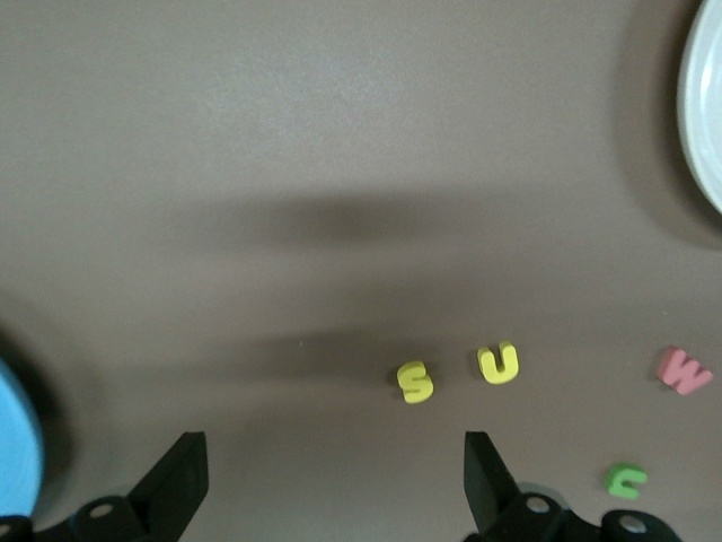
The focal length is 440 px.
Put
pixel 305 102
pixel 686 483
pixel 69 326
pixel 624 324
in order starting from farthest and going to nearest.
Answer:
pixel 686 483, pixel 624 324, pixel 69 326, pixel 305 102

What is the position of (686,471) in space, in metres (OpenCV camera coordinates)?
(0.238, 0.144, 0.321)

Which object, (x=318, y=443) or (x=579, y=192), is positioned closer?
(x=579, y=192)

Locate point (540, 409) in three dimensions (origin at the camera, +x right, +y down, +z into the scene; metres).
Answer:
(0.120, 0.091, 0.297)

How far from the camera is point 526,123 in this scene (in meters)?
0.247

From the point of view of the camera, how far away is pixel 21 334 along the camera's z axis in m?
0.256

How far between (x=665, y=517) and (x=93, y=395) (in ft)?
1.367

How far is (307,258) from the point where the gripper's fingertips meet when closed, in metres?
0.120

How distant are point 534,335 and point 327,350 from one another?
0.437 feet

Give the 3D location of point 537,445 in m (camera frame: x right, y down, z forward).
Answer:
(0.121, 0.119, 0.304)

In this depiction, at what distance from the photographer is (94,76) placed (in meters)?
0.225

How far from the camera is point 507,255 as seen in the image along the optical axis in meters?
0.266

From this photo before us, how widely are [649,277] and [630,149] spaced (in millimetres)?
82

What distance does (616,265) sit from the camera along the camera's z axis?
0.274 metres

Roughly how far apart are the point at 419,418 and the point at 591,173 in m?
0.187

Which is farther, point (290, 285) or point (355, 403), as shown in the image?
point (355, 403)

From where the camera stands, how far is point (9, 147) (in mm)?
230

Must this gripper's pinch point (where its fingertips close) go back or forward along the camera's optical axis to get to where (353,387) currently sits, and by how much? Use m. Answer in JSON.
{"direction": "forward", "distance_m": 0.117}

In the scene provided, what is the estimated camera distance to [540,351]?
28.5cm

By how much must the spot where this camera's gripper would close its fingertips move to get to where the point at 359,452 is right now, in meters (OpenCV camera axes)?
(0.007, 0.057, 0.130)

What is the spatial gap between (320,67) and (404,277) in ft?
0.413

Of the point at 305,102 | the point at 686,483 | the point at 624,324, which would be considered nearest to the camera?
the point at 305,102

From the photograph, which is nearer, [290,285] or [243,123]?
[243,123]

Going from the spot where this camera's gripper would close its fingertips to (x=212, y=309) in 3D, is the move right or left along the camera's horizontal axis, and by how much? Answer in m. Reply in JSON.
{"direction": "left", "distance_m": 0.080}

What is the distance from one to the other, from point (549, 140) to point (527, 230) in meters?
0.053

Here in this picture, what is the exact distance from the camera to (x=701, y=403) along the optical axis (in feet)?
1.003

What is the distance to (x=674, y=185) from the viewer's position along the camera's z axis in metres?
0.263
